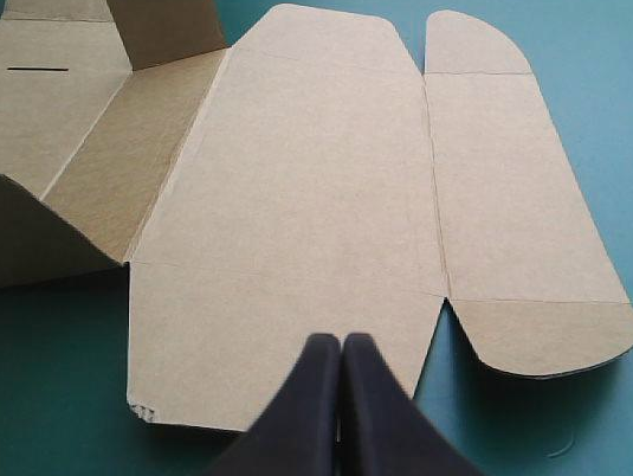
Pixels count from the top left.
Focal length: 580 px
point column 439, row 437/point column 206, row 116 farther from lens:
Point column 206, row 116
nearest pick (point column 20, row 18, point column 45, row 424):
Point column 45, row 424
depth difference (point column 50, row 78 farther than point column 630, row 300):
208 mm
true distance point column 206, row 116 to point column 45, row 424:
277 mm
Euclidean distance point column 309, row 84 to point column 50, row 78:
237 mm
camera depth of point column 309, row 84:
528 mm
